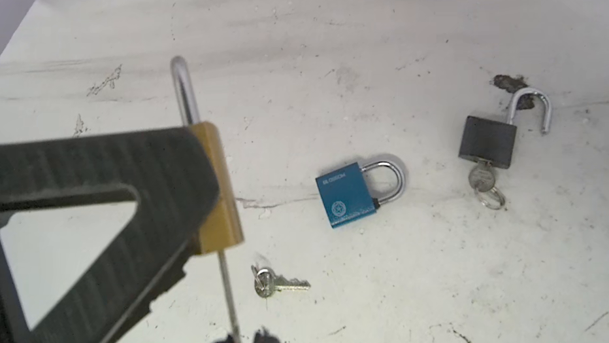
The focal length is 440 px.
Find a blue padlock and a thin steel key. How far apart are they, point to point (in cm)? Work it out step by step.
Blue padlock: pixel (350, 201), depth ≈ 32.3 cm
Thin steel key: pixel (268, 281), depth ≈ 33.9 cm
Difference in the image plane ≈ 8.5 cm
Depth difference = 33.9 − 32.3 = 1.6 cm
Straight-line distance = √(difference in the image plane² + depth difference²) = √(8.5² + 1.6²) = 8.6 cm
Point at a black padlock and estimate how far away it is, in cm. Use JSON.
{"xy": [485, 136], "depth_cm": 30.8}
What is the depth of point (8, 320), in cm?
10.6
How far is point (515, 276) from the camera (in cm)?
28.4
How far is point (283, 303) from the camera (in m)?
0.330
